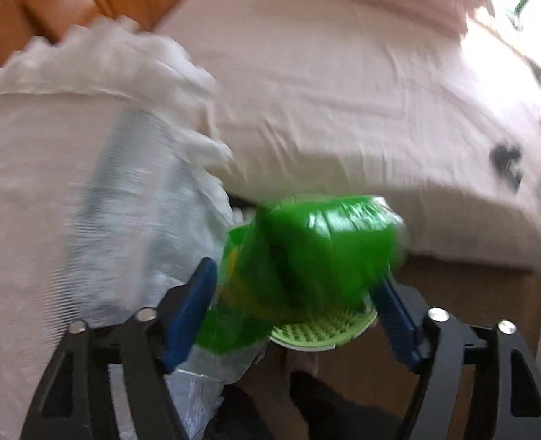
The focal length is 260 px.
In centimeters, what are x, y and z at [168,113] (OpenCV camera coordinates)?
(-9.3, -9.2, 20.3)

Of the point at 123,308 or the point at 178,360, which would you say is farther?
the point at 123,308

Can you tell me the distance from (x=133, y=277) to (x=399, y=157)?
21.12 inches

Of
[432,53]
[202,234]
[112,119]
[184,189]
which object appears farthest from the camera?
[432,53]

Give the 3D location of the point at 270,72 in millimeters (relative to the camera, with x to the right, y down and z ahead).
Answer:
(-5, -361, 564)

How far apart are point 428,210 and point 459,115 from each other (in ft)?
1.140

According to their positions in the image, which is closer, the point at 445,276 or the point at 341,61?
the point at 341,61

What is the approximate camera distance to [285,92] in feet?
1.792

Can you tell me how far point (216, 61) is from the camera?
0.567 metres

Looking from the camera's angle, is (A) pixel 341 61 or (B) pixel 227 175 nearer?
(B) pixel 227 175

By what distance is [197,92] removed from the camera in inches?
8.67

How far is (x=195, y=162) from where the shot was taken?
0.881ft

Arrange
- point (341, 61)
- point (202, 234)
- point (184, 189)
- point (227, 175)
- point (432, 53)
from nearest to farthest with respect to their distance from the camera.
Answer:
point (184, 189), point (202, 234), point (227, 175), point (341, 61), point (432, 53)

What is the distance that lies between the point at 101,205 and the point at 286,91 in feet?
1.666

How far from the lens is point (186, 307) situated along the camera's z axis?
3.29 inches

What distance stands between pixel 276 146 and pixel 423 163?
337 millimetres

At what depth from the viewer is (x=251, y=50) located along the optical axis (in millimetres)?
586

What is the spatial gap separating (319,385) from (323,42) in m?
1.029

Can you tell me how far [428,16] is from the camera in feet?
2.194

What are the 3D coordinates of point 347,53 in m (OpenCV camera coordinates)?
(0.213, -0.475, 0.604)

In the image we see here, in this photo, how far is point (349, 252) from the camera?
7.3 cm

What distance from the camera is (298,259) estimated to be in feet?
0.240

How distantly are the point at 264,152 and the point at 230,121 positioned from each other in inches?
4.11
